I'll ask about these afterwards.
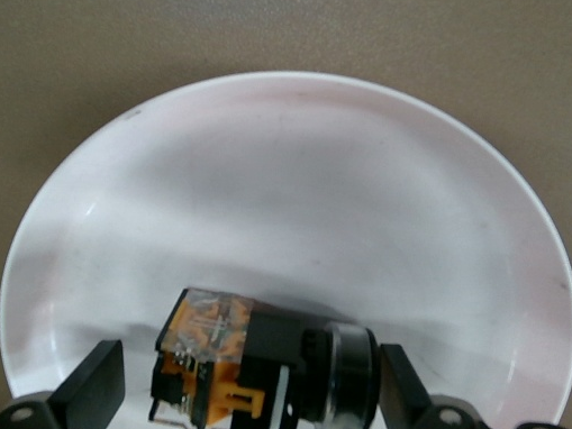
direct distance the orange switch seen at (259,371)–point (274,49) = 96mm
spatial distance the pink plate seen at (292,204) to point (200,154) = 34mm
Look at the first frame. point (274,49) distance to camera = 132mm
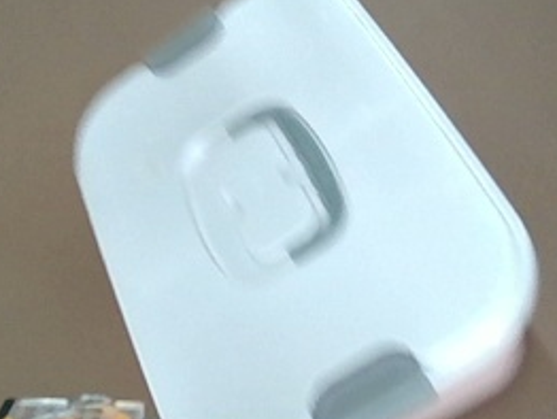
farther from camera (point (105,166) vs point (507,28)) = point (507,28)
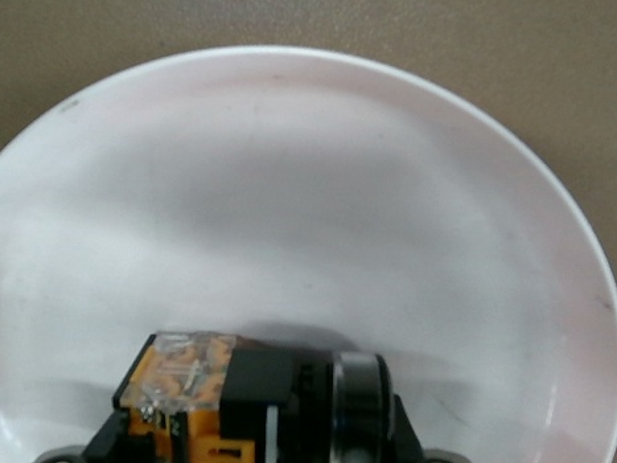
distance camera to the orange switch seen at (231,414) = 117mm
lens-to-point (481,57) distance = 129mm
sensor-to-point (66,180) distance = 131mm
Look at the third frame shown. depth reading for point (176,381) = 124mm
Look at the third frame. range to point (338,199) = 136mm
